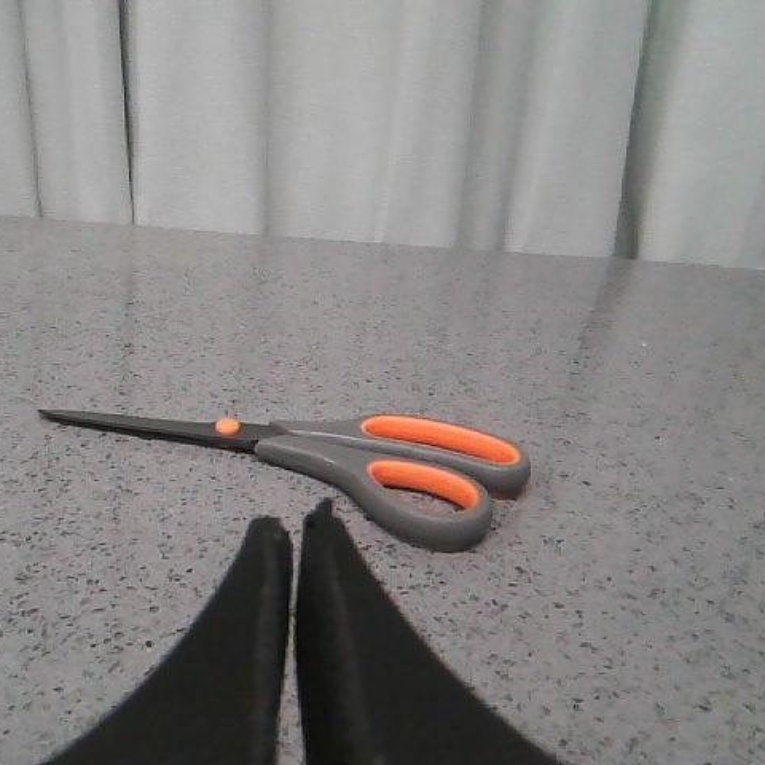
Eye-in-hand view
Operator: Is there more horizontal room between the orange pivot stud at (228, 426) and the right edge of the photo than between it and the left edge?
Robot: yes
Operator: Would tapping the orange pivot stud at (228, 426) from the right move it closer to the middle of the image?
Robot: no
